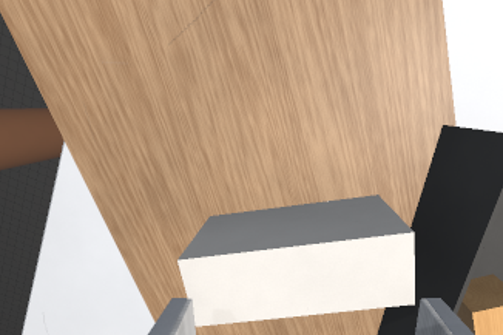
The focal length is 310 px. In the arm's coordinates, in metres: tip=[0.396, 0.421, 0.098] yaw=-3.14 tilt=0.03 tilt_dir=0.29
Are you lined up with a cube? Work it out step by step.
Cube: at (494, 312)
Going straight down, the gripper lands at: (304, 291)
Gap right in the image ≈ 0.112 m
Gap up in the image ≈ -0.029 m
Image right, in the arm's axes = (cos(yaw), sin(yaw)) = (cos(-3.14), sin(-3.14)) = (-1.000, -0.002)
Image up, in the arm's axes = (-sin(yaw), cos(yaw)) = (0.002, -1.000)
Move = gap right · image right + gap up · image up = 0.112 · (-1.000, -0.002) + (-0.029) · (0.002, -1.000) = (-0.112, 0.029) m
Target = tip + move = (0.396, 0.421) + (-0.112, 0.029) = (0.284, 0.450) m
Distance to move = √((-0.112)² + 0.029²) = 0.116 m
Lined up (within 0.02 m)? 0.116 ≥ 0.02, so no
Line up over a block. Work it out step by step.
Block: at (300, 261)
Going straight down, the gripper lands at: (304, 291)
Gap right in the image ≈ -0.002 m
Gap up in the image ≈ 0.016 m
Image right, in the arm's axes = (cos(yaw), sin(yaw)) = (cos(-3.14), sin(-3.14)) = (-1.000, -0.002)
Image up, in the arm's axes = (-sin(yaw), cos(yaw)) = (0.002, -1.000)
Move = gap right · image right + gap up · image up = -0.002 · (-1.000, -0.002) + 0.016 · (0.002, -1.000) = (0.002, -0.016) m
Target = tip + move = (0.396, 0.421) + (0.002, -0.016) = (0.398, 0.405) m
Distance to move = √(0.002² + (-0.016)²) = 0.016 m
Already lined up (within 0.02 m)? 0.016 < 0.02, so yes
